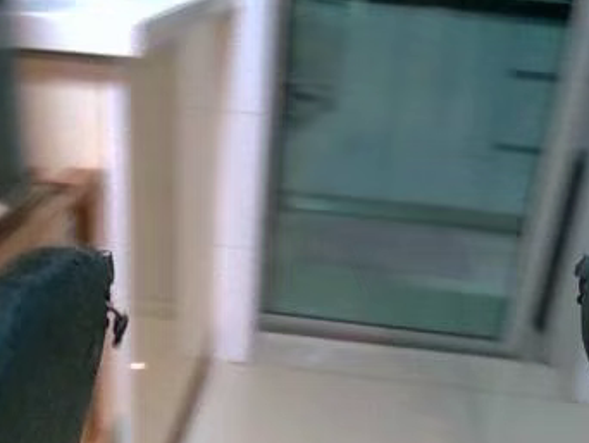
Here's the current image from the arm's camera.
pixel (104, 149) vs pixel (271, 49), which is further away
Pixel (271, 49) is the farther one.

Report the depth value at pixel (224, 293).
Its depth is about 1242 millimeters.

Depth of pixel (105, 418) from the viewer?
I'd say 844 millimeters.

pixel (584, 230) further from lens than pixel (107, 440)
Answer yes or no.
Yes

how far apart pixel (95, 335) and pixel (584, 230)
Around 1238 millimeters, point to point.

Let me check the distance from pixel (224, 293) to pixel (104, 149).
Straight line: 561 millimeters.

